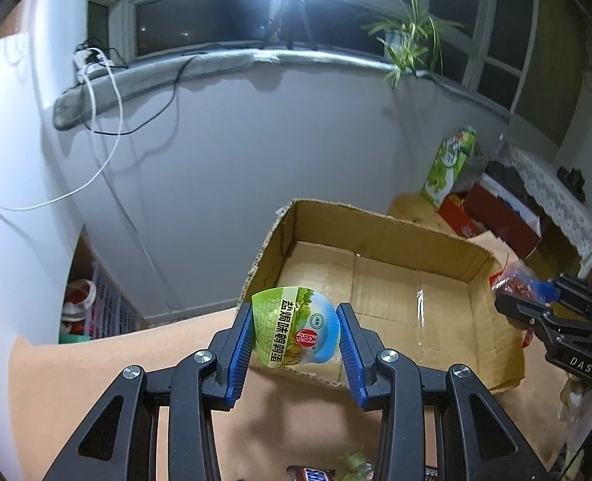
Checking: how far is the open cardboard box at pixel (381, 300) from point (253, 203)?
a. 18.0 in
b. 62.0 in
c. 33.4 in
a
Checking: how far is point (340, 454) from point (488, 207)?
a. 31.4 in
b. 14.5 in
a
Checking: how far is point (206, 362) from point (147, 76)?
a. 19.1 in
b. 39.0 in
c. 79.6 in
a
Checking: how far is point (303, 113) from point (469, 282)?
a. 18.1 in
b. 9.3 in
a
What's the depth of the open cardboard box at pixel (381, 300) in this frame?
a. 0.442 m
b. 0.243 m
b
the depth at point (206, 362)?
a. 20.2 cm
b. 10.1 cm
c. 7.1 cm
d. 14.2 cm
c
